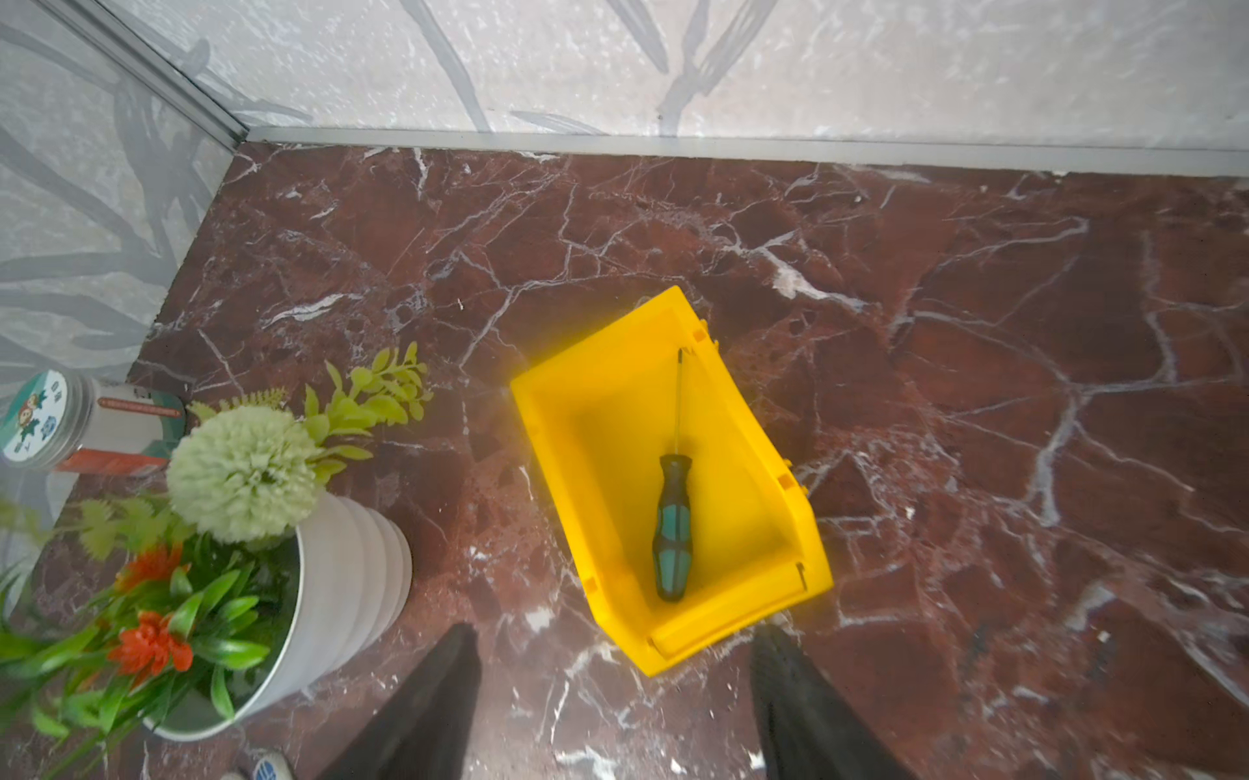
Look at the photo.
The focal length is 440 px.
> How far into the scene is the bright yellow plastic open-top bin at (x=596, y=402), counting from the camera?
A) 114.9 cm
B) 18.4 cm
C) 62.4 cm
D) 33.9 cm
D
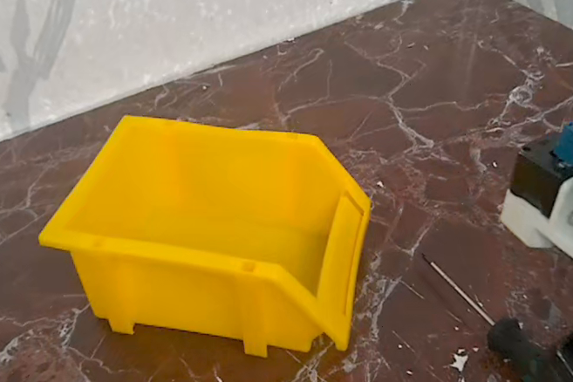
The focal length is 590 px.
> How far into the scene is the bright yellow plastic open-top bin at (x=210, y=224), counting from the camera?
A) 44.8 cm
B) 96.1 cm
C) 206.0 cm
A
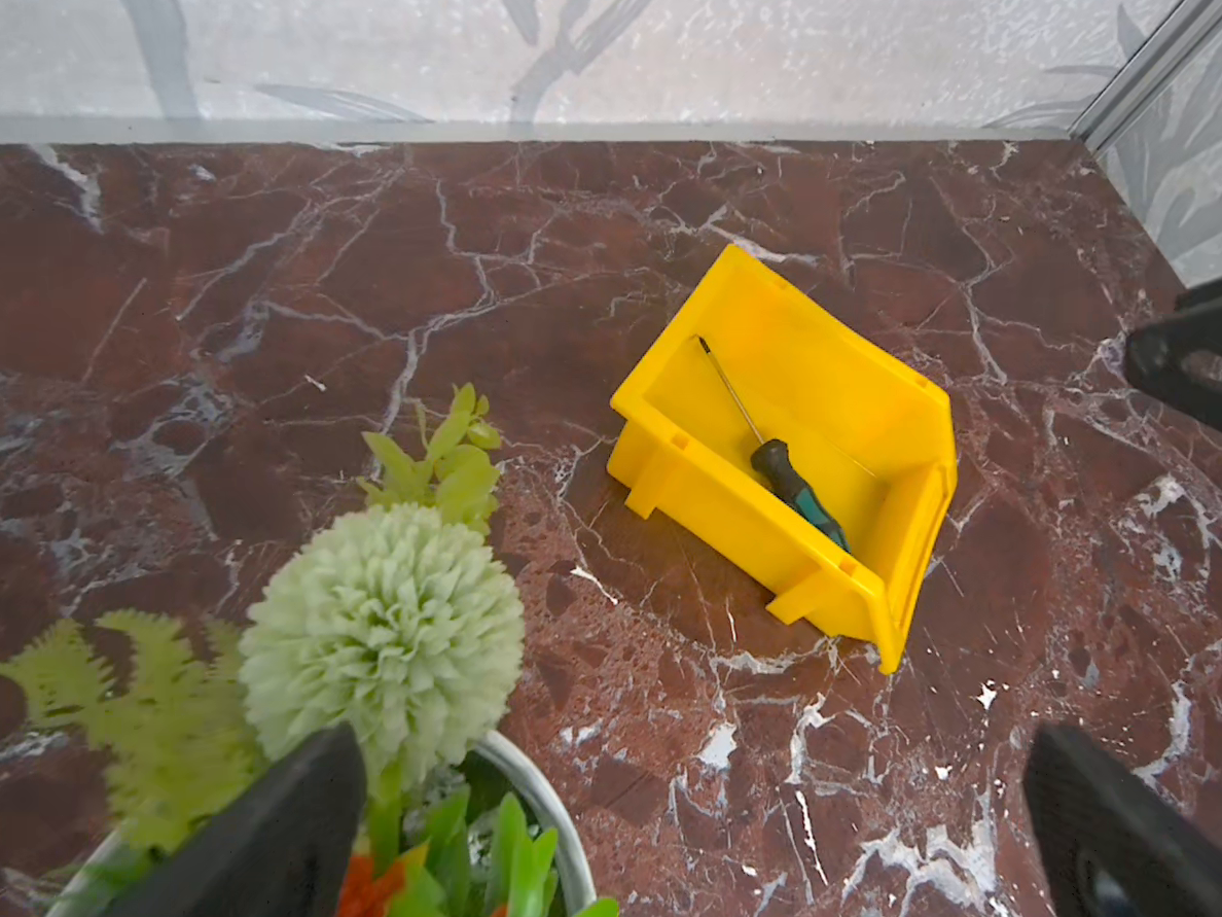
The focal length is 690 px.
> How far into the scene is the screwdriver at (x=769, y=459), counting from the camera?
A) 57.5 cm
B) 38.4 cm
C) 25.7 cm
B
